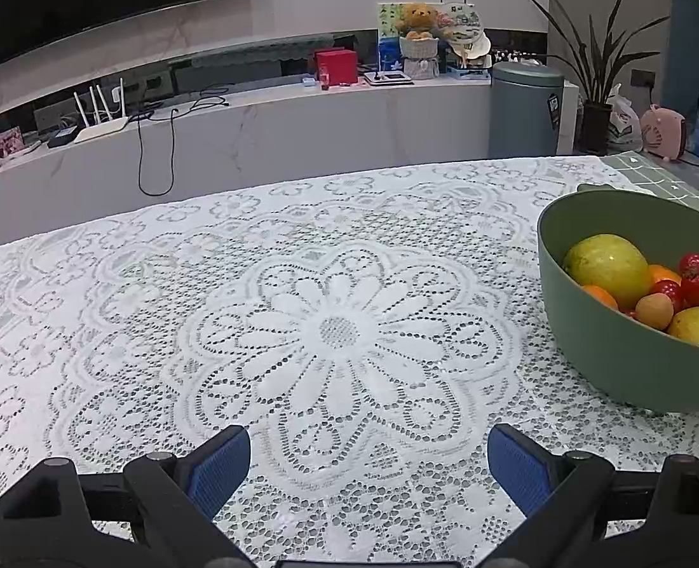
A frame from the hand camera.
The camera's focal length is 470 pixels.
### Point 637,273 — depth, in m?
Estimated at 0.296 m.

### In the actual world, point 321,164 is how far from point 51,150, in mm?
It comes to 992 mm.

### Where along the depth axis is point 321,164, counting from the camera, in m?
Depth: 1.632 m.

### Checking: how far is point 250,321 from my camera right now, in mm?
Approximately 365 mm.

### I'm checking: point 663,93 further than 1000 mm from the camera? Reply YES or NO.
YES

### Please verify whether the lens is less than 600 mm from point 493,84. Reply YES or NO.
NO

